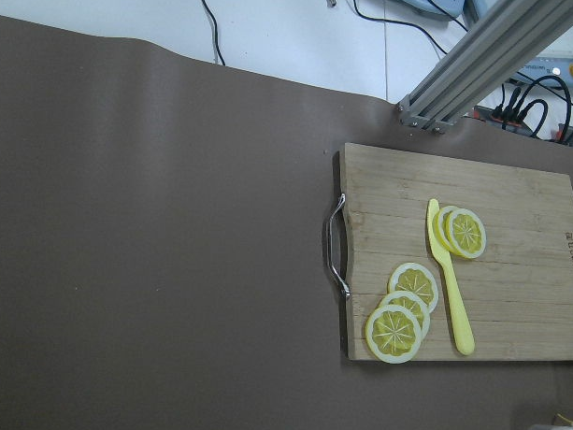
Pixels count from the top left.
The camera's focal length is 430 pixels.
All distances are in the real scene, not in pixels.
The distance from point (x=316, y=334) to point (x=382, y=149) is 9.0 inches.
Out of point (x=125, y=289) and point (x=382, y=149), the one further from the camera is point (x=382, y=149).
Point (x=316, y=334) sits 17.2 inches from the camera.
